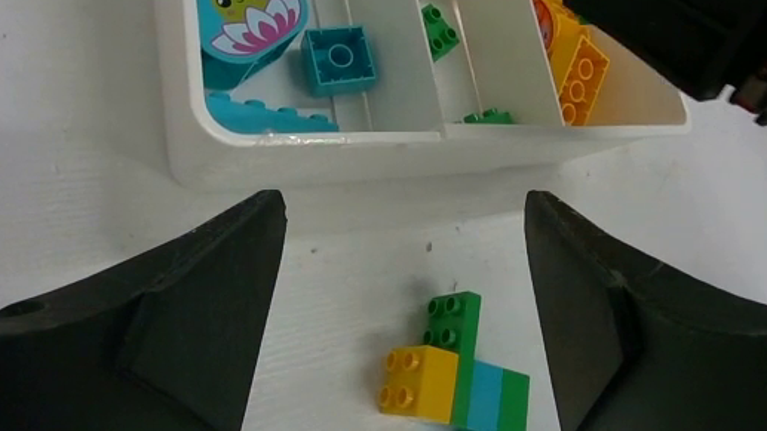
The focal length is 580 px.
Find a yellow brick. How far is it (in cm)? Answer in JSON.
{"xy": [420, 372], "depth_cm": 26.6}
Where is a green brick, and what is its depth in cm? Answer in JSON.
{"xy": [453, 313], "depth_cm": 29.3}
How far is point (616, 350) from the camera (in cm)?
8.3
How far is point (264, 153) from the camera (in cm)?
20.3
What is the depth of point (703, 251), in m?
0.49
